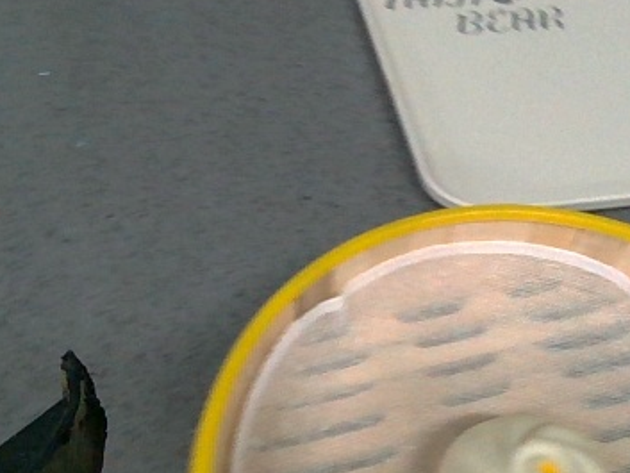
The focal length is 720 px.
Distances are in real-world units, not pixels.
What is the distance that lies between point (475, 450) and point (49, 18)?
44.8 centimetres

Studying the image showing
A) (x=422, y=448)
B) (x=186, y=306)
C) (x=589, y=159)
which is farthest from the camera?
(x=589, y=159)

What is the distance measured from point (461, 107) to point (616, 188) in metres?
0.107

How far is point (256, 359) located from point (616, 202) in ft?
0.746

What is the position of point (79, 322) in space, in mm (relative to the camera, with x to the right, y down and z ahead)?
(-107, 39, 325)

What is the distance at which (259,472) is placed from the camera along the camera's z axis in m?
0.232

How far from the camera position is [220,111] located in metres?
0.443

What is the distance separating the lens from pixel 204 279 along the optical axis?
1.130ft

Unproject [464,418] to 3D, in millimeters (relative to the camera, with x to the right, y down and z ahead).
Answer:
(55, 67, 260)

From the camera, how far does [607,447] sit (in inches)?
9.94

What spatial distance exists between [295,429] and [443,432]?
54 millimetres

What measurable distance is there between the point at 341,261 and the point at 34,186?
208mm

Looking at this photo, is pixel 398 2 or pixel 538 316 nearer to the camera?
pixel 538 316

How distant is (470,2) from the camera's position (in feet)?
1.792

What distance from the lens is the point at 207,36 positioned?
1.666ft

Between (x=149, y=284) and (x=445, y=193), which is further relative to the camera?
(x=445, y=193)

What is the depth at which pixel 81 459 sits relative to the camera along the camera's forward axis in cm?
8.9

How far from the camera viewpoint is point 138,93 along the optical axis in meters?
0.458

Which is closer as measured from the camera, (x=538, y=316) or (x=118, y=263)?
(x=538, y=316)

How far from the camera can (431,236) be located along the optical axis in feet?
0.927

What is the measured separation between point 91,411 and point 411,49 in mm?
440

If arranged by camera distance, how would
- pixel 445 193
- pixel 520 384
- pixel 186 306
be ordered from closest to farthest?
pixel 520 384, pixel 186 306, pixel 445 193

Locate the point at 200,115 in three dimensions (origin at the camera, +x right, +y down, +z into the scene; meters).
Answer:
(-0.070, -0.074, 0.440)
